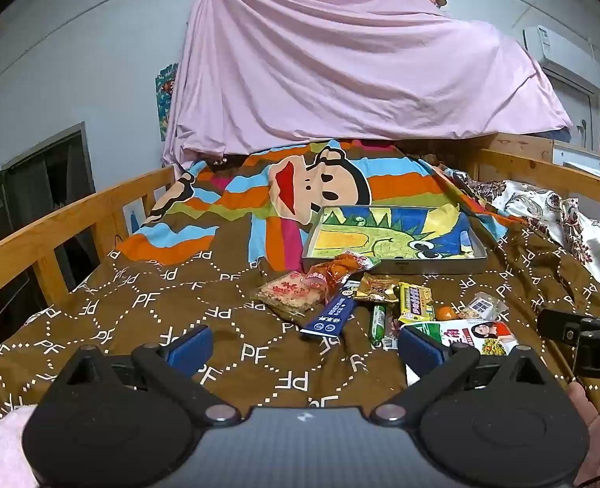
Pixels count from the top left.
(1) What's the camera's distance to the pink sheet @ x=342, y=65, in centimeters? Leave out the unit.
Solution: 87.6
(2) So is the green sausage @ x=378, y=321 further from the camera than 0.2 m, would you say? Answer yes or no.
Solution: Yes.
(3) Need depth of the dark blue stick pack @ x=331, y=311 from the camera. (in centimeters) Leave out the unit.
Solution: 36.7
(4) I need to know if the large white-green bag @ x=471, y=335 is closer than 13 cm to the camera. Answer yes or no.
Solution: No.
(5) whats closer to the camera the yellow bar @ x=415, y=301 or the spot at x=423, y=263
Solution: yellow bar @ x=415, y=301
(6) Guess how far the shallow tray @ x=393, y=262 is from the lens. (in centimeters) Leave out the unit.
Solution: 48.4
